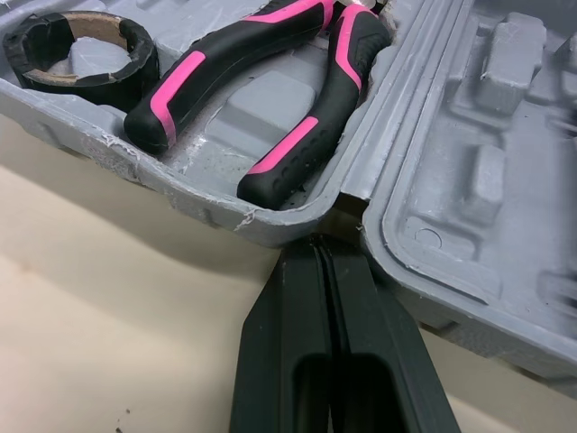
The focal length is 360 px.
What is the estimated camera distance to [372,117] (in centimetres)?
9.6

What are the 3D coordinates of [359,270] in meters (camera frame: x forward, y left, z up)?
(0.068, -0.014, -0.010)

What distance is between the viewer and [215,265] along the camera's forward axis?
9.5cm

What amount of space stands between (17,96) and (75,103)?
1.3cm

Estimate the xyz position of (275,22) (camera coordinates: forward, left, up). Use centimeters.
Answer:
(11.2, 0.3, 6.3)

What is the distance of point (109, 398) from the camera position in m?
0.077

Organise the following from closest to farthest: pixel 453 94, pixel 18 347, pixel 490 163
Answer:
pixel 18 347
pixel 490 163
pixel 453 94

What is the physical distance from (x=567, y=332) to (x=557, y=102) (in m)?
0.091

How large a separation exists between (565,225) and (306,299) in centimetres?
8.6

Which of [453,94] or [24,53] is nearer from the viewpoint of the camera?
[24,53]

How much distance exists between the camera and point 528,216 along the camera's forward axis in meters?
0.101

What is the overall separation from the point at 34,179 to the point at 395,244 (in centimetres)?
10.1

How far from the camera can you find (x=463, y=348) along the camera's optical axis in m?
0.083

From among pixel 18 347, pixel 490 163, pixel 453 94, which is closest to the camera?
pixel 18 347

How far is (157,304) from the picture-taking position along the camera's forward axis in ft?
0.292

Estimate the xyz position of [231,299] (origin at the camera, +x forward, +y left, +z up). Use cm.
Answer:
(9.0, 1.4, -2.1)

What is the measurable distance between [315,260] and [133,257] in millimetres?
52

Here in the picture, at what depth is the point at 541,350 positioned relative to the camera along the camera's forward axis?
2.70 inches

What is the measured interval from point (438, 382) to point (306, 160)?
56 millimetres

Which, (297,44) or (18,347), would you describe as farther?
(297,44)

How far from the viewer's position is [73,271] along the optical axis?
0.092 metres

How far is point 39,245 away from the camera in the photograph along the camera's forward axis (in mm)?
94
